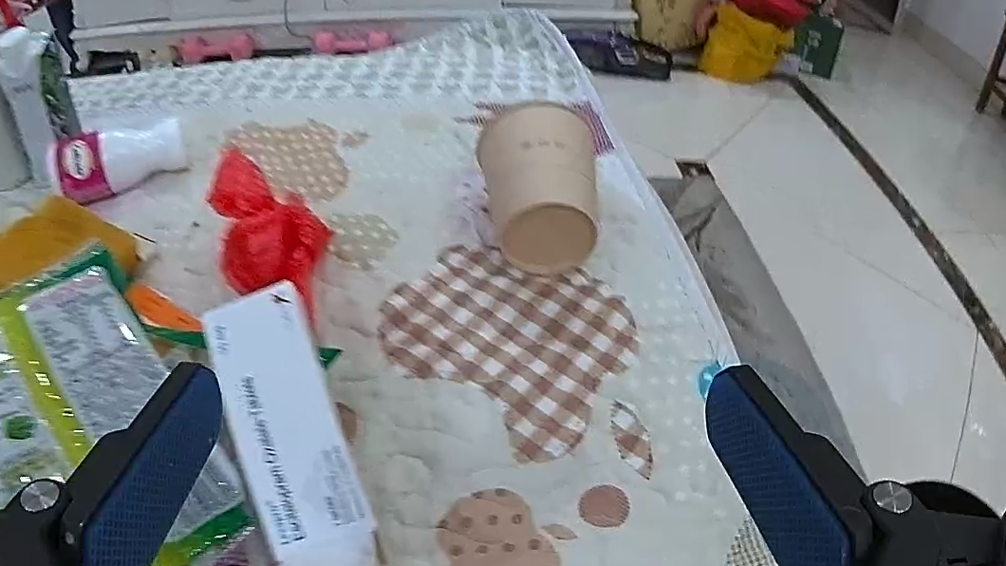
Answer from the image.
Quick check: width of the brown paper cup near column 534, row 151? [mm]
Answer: 63 millimetres
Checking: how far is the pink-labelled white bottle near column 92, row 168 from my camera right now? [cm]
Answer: 37.4 centimetres
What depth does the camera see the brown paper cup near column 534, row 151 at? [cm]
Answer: 32.6 centimetres
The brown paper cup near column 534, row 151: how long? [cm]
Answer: 10.1 centimetres
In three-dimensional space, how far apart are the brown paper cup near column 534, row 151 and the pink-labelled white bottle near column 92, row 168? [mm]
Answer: 316 millimetres
